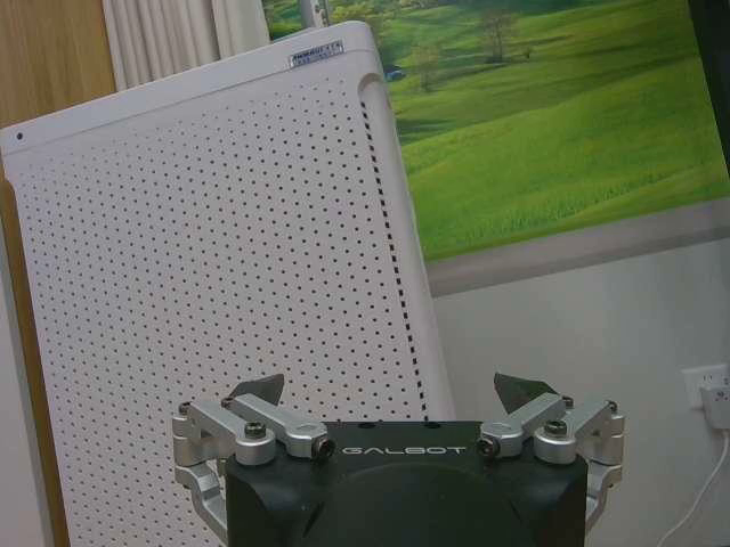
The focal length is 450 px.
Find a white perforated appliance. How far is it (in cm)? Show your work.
Location: (217, 221)
Edge pixels: (37, 334), (420, 254)
Size in the image = sqrt((420 - 37)^2 + (334 - 254)^2) = 391 px
Real size: about 54.1 cm
Distance from the camera = focal length * real size / size in the image = 450 * 54.1 / 391 = 62.3 cm
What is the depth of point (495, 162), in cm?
101.9
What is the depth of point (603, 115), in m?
0.98
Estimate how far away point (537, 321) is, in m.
1.00
